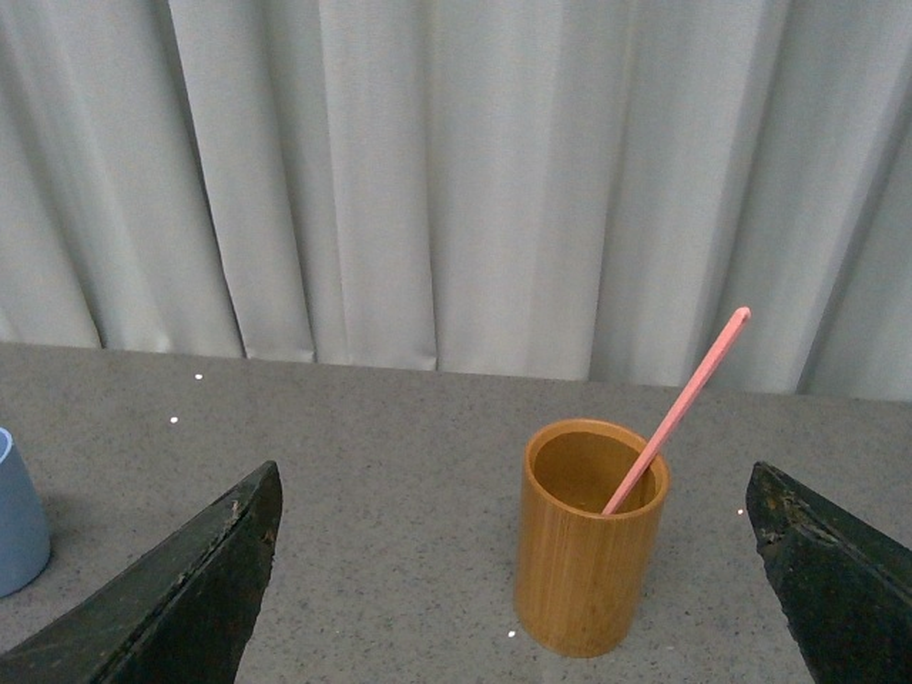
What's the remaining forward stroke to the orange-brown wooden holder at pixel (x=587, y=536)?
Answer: 136mm.
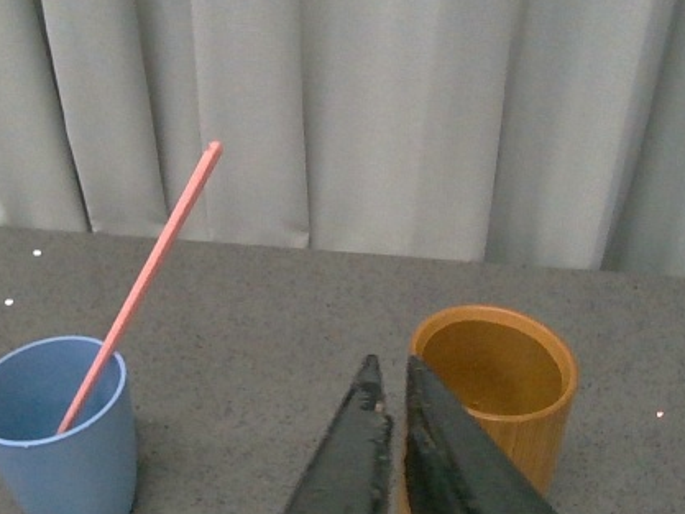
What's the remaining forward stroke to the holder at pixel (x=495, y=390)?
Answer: 201mm.
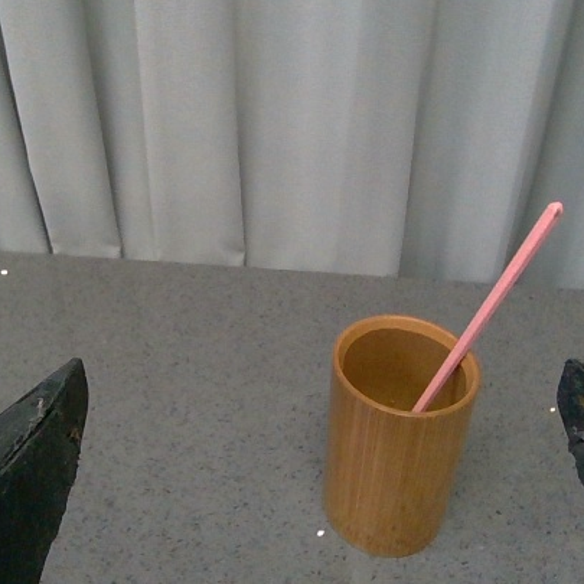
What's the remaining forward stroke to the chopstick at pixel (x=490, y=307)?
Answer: 179mm.
